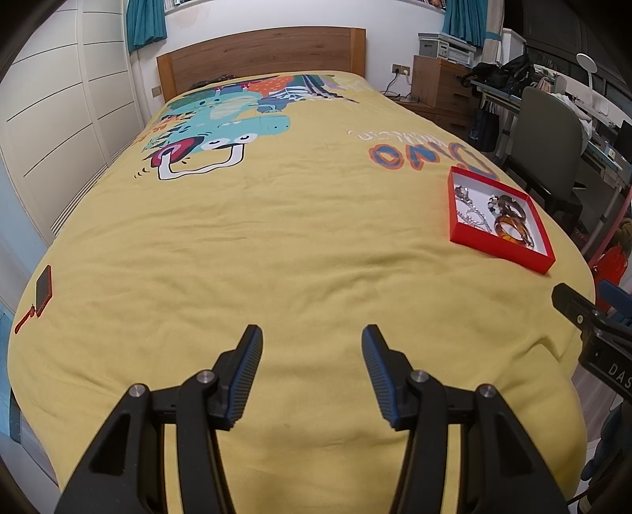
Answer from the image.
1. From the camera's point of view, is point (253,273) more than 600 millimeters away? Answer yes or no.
no
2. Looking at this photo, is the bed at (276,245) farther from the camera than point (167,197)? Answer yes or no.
no
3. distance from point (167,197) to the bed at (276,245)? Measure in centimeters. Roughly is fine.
That's roughly 30 centimeters.
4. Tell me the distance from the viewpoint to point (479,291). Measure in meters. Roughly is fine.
Close to 0.25 meters.
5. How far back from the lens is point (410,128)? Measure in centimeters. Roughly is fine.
That's 67 centimeters.
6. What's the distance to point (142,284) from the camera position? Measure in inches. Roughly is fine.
I'd say 11 inches.
